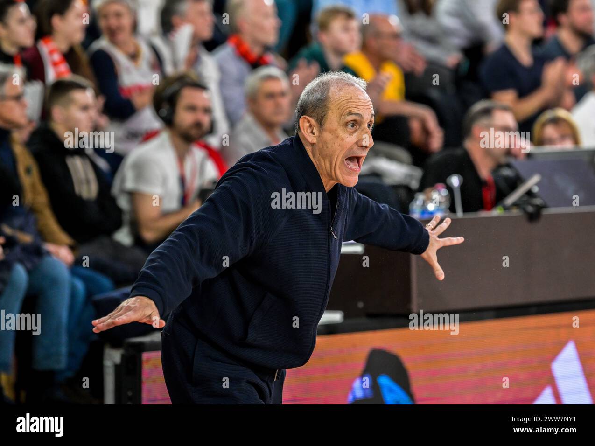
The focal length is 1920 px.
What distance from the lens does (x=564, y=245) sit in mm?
8759

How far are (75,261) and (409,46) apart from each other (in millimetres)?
5023

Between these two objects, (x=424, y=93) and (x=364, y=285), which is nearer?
(x=364, y=285)

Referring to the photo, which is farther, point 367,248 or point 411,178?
point 411,178

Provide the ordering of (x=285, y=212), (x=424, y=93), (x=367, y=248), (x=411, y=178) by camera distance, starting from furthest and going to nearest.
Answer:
(x=424, y=93) → (x=411, y=178) → (x=367, y=248) → (x=285, y=212)

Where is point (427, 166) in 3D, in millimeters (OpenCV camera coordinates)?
(663, -286, 9797)

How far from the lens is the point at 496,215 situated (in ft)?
27.7

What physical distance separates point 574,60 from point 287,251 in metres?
10.1

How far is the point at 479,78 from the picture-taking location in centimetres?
1496

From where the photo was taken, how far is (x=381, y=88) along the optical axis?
11782 millimetres

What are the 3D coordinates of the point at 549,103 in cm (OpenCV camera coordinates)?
(187, -88, 1427)

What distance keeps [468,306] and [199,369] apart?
10.3 feet

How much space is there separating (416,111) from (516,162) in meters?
3.60

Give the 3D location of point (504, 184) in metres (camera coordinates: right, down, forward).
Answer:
(1.03, -0.19, 9.54)

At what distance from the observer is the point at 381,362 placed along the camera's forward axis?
8.16m

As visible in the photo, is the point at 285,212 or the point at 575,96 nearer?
the point at 285,212

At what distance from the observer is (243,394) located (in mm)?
5379

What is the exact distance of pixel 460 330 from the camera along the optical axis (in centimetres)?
838

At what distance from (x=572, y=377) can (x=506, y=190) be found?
4.29 feet

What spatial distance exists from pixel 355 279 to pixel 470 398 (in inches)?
28.3

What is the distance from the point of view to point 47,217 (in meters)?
9.91

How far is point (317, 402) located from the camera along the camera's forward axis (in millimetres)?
7856

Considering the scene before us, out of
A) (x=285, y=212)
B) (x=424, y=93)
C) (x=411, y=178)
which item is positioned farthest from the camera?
(x=424, y=93)
